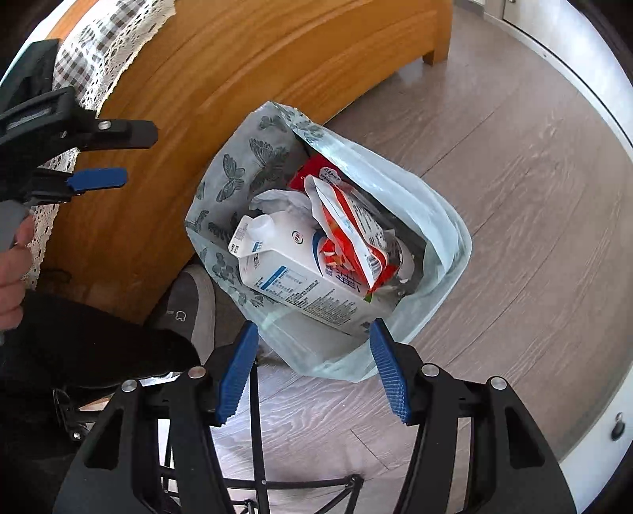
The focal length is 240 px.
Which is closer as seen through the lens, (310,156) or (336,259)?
(336,259)

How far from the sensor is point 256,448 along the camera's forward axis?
0.28 metres

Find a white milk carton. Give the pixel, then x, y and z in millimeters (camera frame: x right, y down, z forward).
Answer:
(293,273), at (-22, 11, 252)

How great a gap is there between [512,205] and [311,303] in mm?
410

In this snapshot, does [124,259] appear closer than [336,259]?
No

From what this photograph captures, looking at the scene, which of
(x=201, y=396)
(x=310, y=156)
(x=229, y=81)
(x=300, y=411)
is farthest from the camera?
(x=300, y=411)

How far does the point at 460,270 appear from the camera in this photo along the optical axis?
7.39 inches

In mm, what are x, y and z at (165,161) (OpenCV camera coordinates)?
(-192, -129, 251)

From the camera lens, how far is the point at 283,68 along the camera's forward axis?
0.806 feet

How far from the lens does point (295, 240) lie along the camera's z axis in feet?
0.84

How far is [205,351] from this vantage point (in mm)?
466

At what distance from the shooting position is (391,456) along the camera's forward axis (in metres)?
0.36

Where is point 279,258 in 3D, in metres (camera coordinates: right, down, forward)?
(-0.035, -0.004, 0.242)

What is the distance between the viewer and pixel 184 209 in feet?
1.14

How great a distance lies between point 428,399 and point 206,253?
9.91 inches

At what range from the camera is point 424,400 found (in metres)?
0.06

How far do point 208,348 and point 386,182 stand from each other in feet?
1.57

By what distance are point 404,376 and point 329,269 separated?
193 millimetres

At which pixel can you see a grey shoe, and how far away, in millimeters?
[190, 305], 458 millimeters
